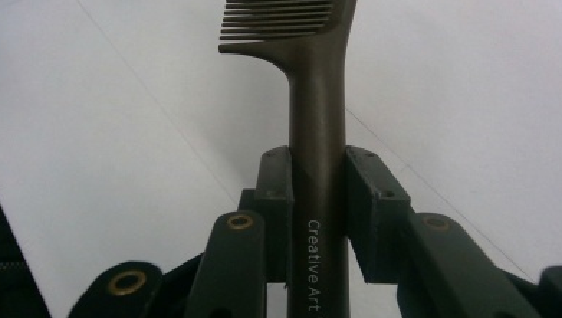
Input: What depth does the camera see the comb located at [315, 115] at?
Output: 91mm.
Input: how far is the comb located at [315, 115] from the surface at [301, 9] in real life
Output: 33mm.
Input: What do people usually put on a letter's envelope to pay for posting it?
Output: A postage stamp
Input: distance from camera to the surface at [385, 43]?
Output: 221mm.
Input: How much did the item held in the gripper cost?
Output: The photo doesn't show a price, so I can't tell what it cost.
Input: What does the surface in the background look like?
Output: It is a plain, pale surface with a thin diagonal line running across it.
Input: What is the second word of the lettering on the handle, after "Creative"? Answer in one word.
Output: Art
